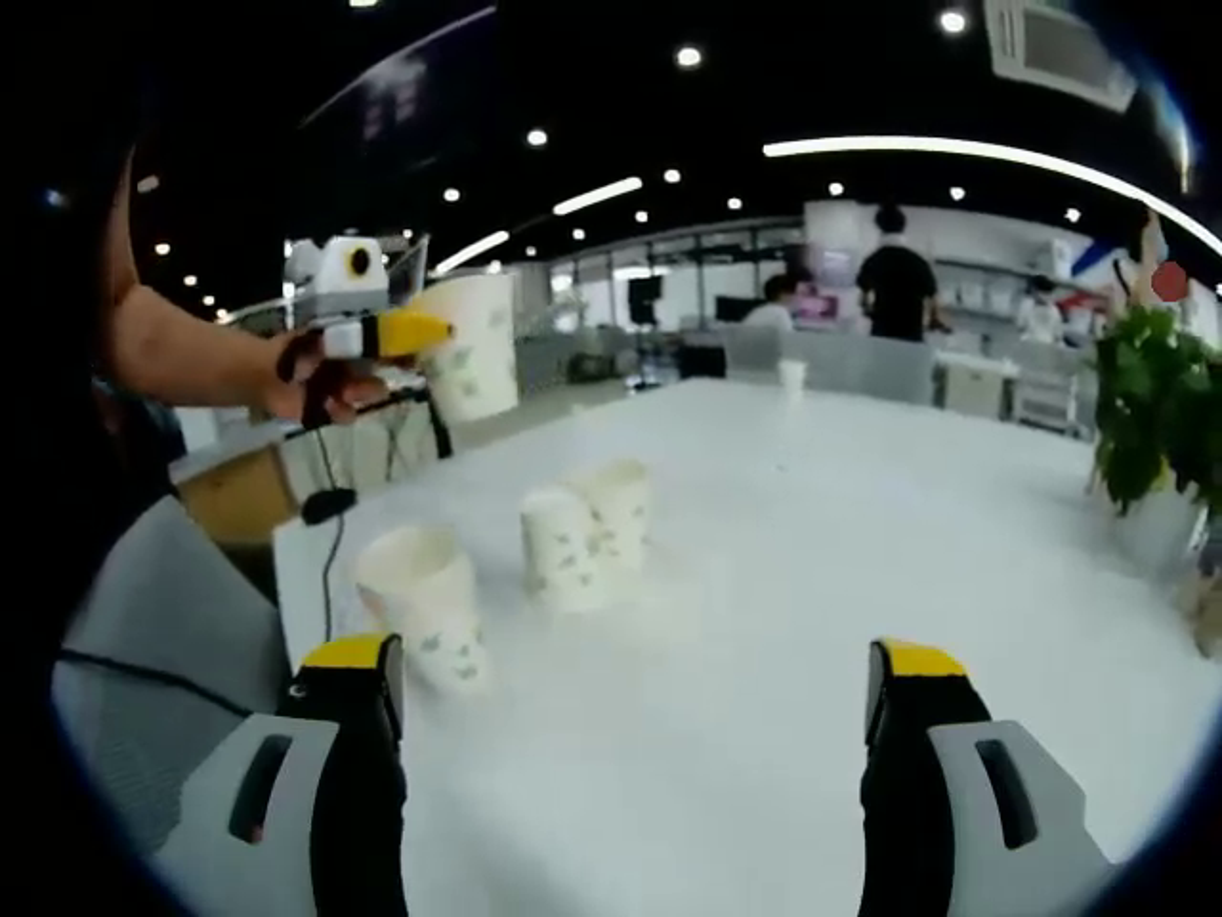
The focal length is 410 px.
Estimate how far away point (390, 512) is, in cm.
48.8
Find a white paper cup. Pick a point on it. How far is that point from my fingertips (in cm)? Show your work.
Where the fingertips would meet: at (664, 630), depth ~ 12.8 cm
White paper cup: at (566, 577), depth ~ 29.8 cm
Ahead = object depth - fingertip depth = 29.8 - 12.8 = 17.0 cm
Right of the fingertips ~ -6.0 cm
Down from the fingertips ~ 3.1 cm
Total distance = sqrt(ahead**2 + right**2 + down**2) = sqrt(17.0**2 + (-6.0)**2 + 3.1**2) = 18.3 cm
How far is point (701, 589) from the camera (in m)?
0.315
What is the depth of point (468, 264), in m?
5.674
